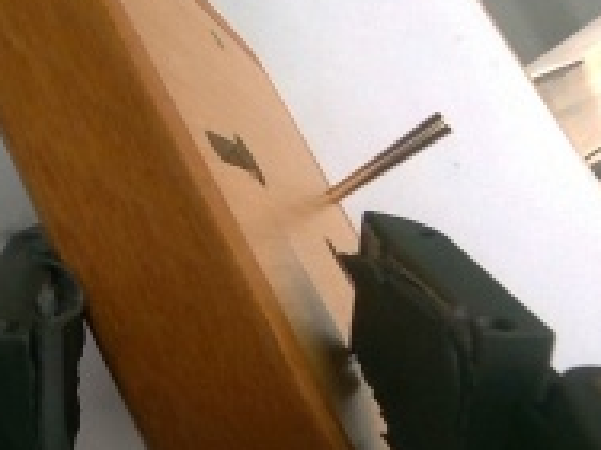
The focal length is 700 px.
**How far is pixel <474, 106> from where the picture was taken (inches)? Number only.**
15

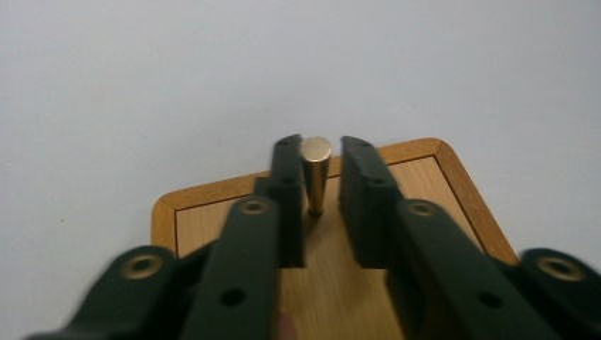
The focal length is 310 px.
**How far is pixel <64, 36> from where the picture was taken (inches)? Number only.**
8

